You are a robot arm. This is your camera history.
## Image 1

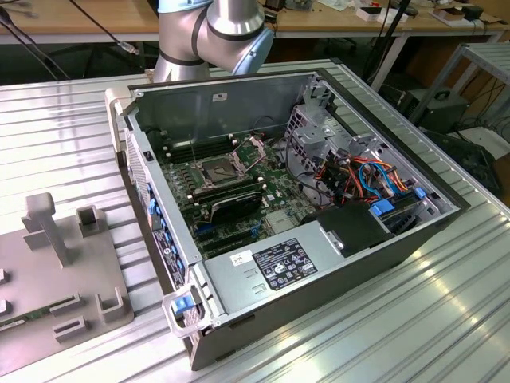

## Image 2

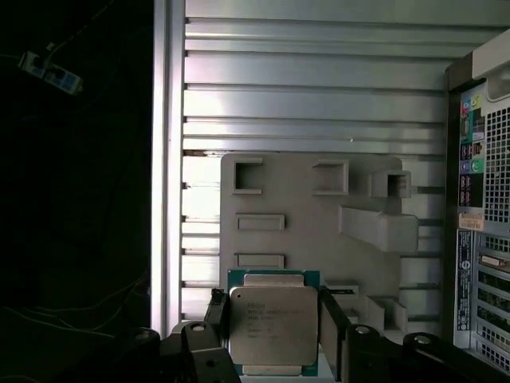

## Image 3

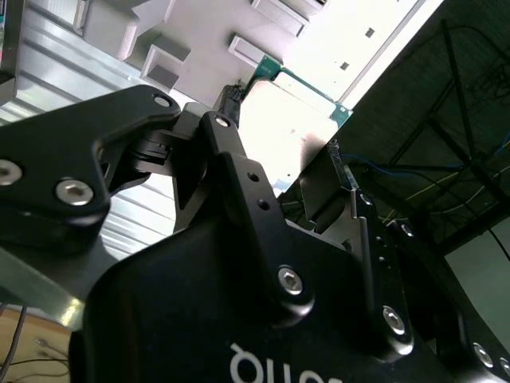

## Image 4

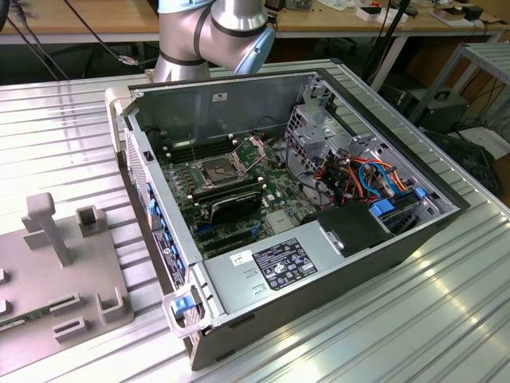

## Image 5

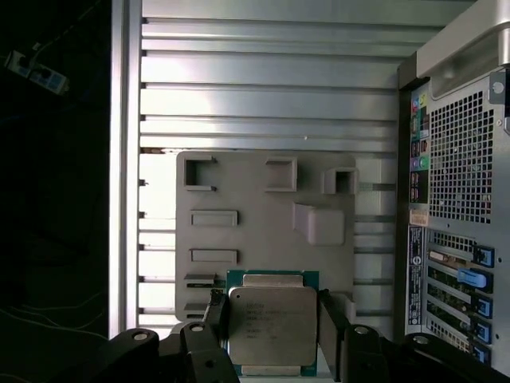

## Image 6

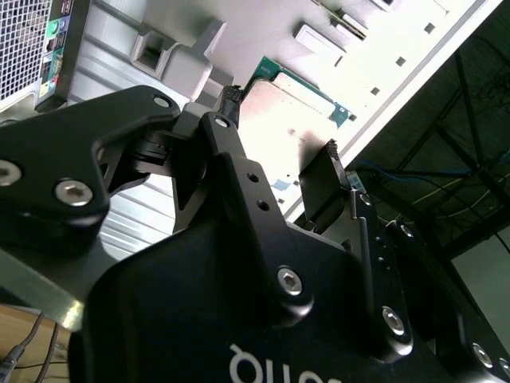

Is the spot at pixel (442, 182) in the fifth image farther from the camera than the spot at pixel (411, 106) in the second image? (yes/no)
No.
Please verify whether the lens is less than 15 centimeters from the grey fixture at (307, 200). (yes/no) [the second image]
No.
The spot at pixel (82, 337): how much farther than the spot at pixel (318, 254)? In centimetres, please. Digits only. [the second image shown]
84.8
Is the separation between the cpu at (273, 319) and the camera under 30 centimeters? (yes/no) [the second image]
Yes.
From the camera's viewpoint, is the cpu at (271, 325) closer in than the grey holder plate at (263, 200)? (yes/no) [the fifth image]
Yes.
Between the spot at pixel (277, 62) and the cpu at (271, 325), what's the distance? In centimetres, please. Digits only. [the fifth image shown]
32.5
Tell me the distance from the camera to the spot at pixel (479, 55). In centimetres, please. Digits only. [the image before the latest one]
25.6
